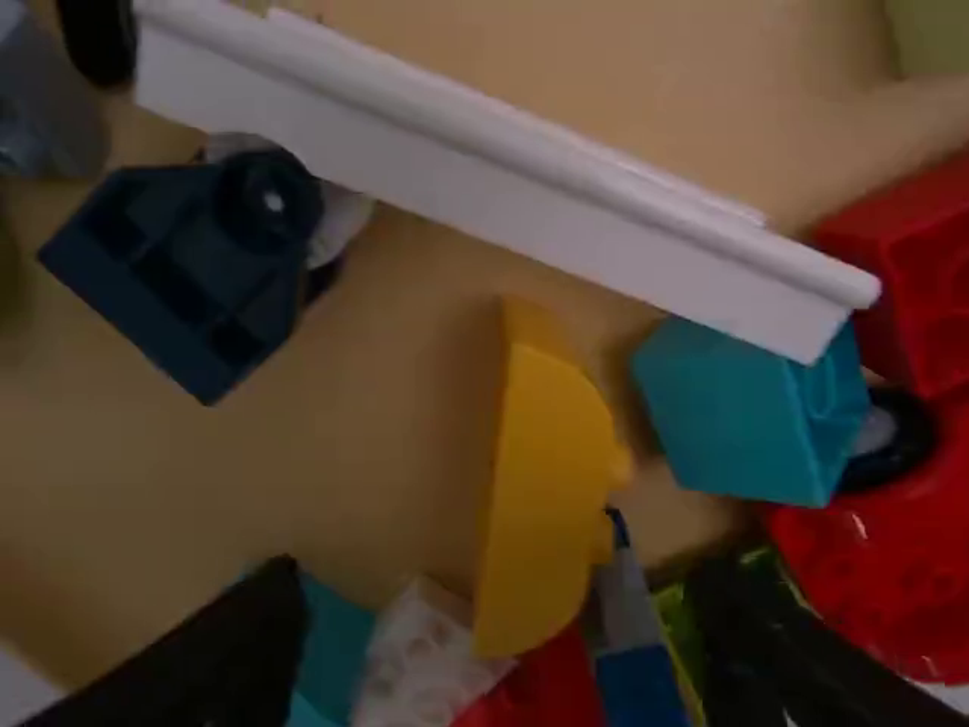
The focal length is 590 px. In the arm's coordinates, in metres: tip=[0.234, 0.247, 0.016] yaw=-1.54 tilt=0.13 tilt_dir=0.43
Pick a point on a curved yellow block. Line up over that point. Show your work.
Curved yellow block: pixel (544, 491)
Spot straight below the gripper: (503, 543)
Offset right in the image ≈ 0.006 m
Offset up in the image ≈ 0.011 m
Image right, in the arm's axes = (cos(yaw), sin(yaw)) = (cos(-1.54), sin(-1.54)) = (0.031, -1.000)
Image up, in the arm's axes = (-sin(yaw), cos(yaw)) = (1.000, 0.031)
Move = offset right × image right + offset up × image up = 0.006 × (0.031, -1.000) + 0.011 × (1.000, 0.031) = (0.011, -0.006) m
Target = tip + move = (0.234, 0.247) + (0.011, -0.006) = (0.245, 0.241) m
Distance to move = √(0.011² + (-0.006)²) = 0.013 m
Lined up before the move (within 0.02 m)? 0.013 < 0.02, so yes
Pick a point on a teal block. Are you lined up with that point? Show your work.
Teal block: pixel (735, 406)
Spot straight below the gripper: (503, 543)
Offset right in the image ≈ 0.041 m
Offset up in the image ≈ 0.023 m
Image right, in the arm's axes = (cos(yaw), sin(yaw)) = (cos(-1.54), sin(-1.54)) = (0.031, -1.000)
Image up, in the arm's axes = (-sin(yaw), cos(yaw)) = (1.000, 0.031)
Move = offset right × image right + offset up × image up = 0.041 × (0.031, -1.000) + 0.023 × (1.000, 0.031) = (0.024, -0.040) m
Target = tip + move = (0.234, 0.247) + (0.024, -0.040) = (0.258, 0.207) m
Distance to move = √(0.024² + (-0.040)²) = 0.047 m
Lined up (within 0.02 m)? 0.047 ≥ 0.02, so no
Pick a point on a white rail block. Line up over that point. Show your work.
White rail block: pixel (485, 170)
Spot straight below the gripper: (503, 543)
Offset right in the image ≈ -0.002 m
Offset up in the image ≈ 0.063 m
Image right, in the arm's axes = (cos(yaw), sin(yaw)) = (cos(-1.54), sin(-1.54)) = (0.031, -1.000)
Image up, in the arm's axes = (-sin(yaw), cos(yaw)) = (1.000, 0.031)
Move = offset right × image right + offset up × image up = -0.002 × (0.031, -1.000) + 0.063 × (1.000, 0.031) = (0.063, 0.004) m
Target = tip + move = (0.234, 0.247) + (0.063, 0.004) = (0.297, 0.251) m
Distance to move = √(0.063² + 0.004²) = 0.063 m
Lined up before the move (within 0.02 m)? 0.063 ≥ 0.02, so no
